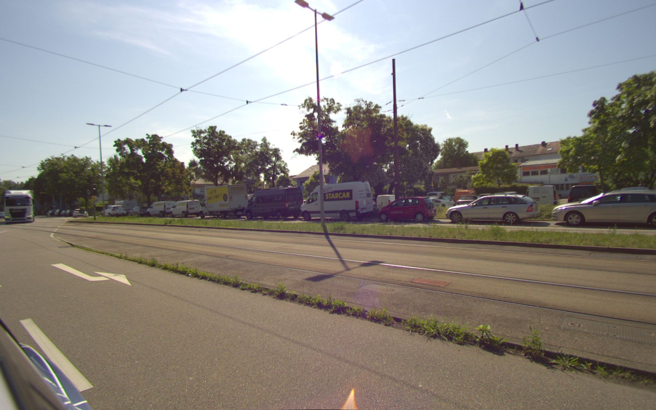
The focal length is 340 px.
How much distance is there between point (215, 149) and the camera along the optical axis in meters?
37.7

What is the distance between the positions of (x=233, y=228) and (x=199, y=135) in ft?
74.8

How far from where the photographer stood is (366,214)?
904 inches

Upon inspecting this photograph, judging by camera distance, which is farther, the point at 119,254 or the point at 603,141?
the point at 603,141

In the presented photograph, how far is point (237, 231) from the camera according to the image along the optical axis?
18.0 metres

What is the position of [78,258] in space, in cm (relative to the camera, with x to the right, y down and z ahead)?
(-789, 171, 1102)

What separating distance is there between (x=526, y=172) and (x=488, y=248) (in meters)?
78.9

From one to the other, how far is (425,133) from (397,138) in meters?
28.1

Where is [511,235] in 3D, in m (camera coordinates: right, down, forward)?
(5.59, 0.92, 10.10)

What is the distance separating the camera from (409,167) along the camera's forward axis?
47.2 m

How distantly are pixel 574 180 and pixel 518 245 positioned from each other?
7255 cm

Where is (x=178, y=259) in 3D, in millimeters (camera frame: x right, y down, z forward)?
(-4134, 1547, 9743)

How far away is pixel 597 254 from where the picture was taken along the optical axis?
784 centimetres

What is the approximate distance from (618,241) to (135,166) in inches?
2093

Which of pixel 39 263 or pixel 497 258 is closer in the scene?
pixel 497 258

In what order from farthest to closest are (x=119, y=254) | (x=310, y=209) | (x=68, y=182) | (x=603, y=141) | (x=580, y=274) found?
(x=68, y=182)
(x=603, y=141)
(x=310, y=209)
(x=119, y=254)
(x=580, y=274)

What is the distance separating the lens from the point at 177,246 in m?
12.6

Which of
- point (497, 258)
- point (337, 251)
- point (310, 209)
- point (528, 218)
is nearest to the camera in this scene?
point (497, 258)

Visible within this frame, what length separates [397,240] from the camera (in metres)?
11.7

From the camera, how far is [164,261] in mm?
9565

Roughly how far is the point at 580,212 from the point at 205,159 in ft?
108

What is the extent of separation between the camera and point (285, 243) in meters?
12.4

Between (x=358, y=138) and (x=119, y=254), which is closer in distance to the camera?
(x=119, y=254)
